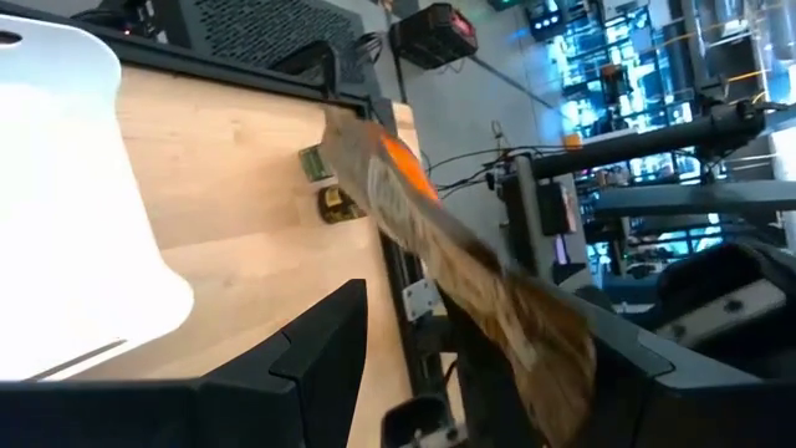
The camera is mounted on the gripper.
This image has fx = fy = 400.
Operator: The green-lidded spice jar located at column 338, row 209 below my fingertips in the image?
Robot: No.
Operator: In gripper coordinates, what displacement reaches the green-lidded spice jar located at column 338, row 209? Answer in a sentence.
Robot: Shift 8.9 cm left, 9.4 cm down and 38.2 cm forward.
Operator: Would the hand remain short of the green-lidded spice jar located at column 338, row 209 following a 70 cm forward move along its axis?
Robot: no
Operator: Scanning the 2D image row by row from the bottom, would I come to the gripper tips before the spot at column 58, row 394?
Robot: No.
